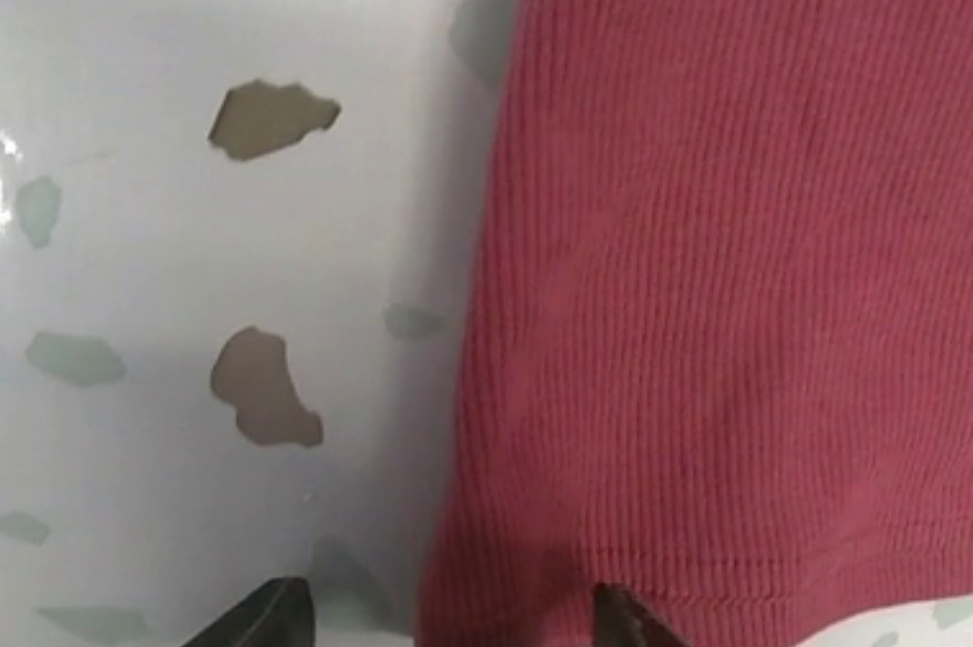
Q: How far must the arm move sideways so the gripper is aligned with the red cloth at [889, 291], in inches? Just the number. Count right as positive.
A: +2.7
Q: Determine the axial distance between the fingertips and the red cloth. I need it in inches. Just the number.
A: 1.5
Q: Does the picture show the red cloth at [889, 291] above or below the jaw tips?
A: above
